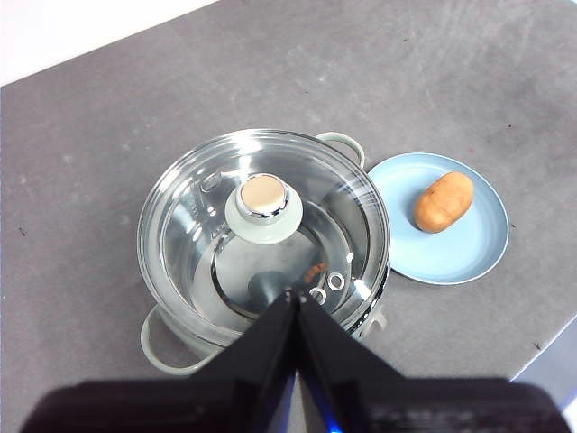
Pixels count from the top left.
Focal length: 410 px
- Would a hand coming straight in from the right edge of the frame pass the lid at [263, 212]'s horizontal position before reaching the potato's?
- no
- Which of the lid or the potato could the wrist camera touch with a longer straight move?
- the potato
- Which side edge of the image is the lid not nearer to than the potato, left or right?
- right
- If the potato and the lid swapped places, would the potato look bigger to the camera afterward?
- yes
